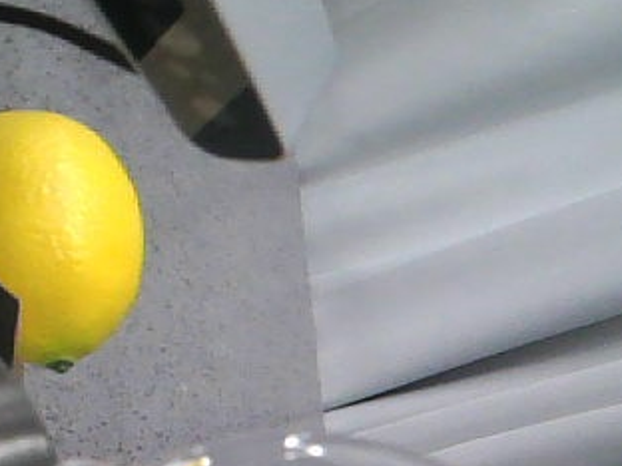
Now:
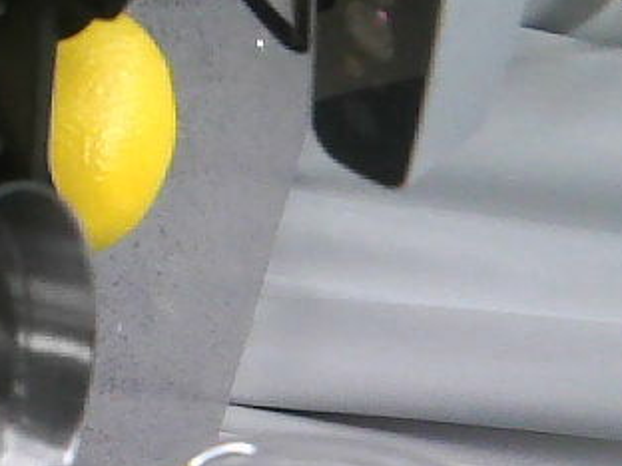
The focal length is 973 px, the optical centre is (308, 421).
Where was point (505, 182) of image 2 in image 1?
[498, 88]
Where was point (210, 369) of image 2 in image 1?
[291, 387]
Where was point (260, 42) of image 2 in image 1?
hidden
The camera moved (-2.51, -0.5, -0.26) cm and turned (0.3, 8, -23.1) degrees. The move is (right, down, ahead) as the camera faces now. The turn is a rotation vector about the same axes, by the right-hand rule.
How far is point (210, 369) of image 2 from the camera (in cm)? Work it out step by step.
Match in image 1: (291, 387)
Lens distortion: small
With the camera's turn undone = (291, 387) rotated by (-0.3, -8, 23.1) degrees = (172, 360)
Shift in x = 172 − 210 = -38 px
Pixels from centre = 172 − 308 = -136 px
Depth = (focal length × move right − pixels from centre × move ahead) ÷ shift = (973 × (-2.51) − (-136) × (-0.26)) ÷ (-38) = (-2442.23 − 35.36) ÷ (-38) = -2477.59 ÷ (-38) = 65.2 cm
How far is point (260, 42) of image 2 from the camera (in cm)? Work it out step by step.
Match in image 1: hidden, so can't triangulate
Depth by eye ≈ 63.6 cm
